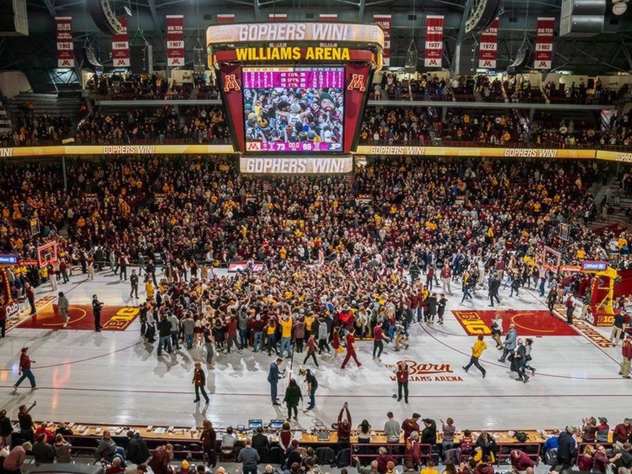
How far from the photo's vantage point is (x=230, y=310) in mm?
18153

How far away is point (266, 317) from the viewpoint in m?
17.9

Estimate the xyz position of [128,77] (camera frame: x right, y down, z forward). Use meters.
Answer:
(-13.10, -11.12, 38.34)

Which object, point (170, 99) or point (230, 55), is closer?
point (230, 55)

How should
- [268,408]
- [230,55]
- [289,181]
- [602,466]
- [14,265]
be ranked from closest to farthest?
[602,466], [268,408], [230,55], [14,265], [289,181]

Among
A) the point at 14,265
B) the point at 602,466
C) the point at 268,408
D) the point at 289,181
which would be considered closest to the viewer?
the point at 602,466

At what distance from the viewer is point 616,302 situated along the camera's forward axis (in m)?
21.9

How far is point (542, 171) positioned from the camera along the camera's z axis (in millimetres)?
37445

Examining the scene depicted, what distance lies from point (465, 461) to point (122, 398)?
928 centimetres

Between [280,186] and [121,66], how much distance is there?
1135 cm

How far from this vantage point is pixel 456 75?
125 feet

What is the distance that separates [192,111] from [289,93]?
21485 mm

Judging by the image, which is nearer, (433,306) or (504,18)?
(433,306)

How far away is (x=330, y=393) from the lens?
1572cm

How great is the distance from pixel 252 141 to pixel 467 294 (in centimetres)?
1130

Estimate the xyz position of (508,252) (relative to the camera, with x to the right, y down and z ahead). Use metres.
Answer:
(9.28, 0.76, 26.65)

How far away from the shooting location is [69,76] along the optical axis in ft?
139

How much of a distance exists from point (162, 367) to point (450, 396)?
8.80 m

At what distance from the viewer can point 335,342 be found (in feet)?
58.1

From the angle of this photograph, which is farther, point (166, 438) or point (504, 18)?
point (504, 18)

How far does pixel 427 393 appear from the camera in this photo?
15900mm

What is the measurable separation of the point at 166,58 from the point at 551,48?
25.4 m

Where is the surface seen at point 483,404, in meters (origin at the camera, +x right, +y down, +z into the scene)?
(4.65, 4.65, 15.35)
